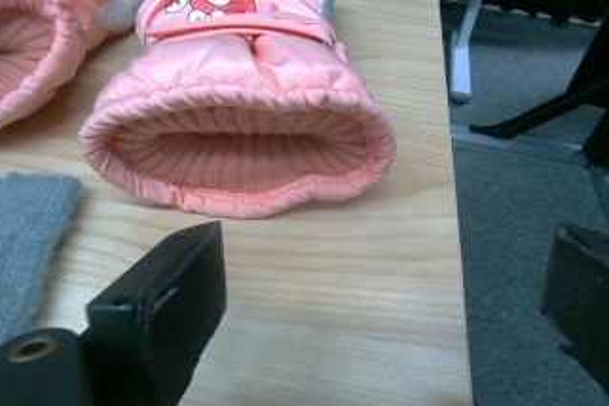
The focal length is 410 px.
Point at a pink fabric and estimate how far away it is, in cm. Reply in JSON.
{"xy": [236, 128], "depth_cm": 12.9}
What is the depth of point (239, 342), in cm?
12.1
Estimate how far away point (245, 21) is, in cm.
14.5
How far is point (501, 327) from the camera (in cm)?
82.2
